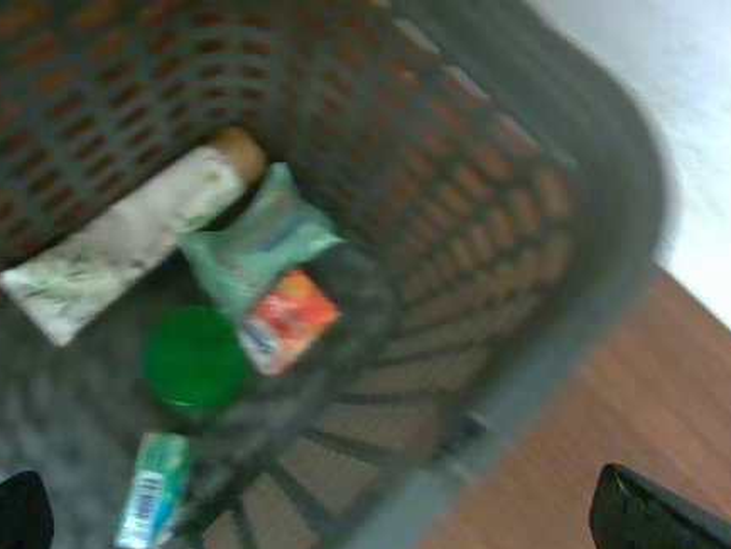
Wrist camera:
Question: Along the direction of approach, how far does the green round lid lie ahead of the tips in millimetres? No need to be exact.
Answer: 230 millimetres

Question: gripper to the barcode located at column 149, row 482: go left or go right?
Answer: Left

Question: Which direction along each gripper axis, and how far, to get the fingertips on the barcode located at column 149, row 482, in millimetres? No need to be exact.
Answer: Left by 115 millimetres, down by 189 millimetres, forward by 198 millimetres

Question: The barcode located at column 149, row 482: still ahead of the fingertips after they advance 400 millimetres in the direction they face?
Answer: No

